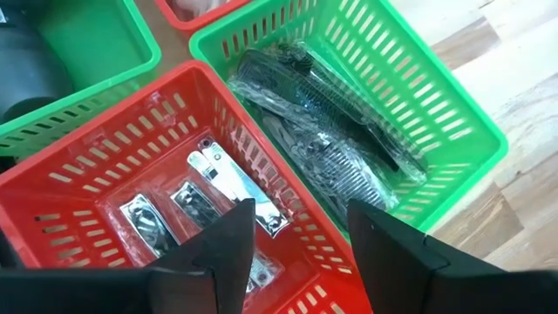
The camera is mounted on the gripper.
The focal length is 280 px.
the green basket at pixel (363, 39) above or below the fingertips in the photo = Above
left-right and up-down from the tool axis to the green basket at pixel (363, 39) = Right by 4.5 centimeters / up by 6.7 centimeters
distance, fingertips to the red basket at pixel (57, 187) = 13.0 centimeters
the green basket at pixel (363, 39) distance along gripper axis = 10.9 centimeters
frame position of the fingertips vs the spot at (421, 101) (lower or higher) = Lower
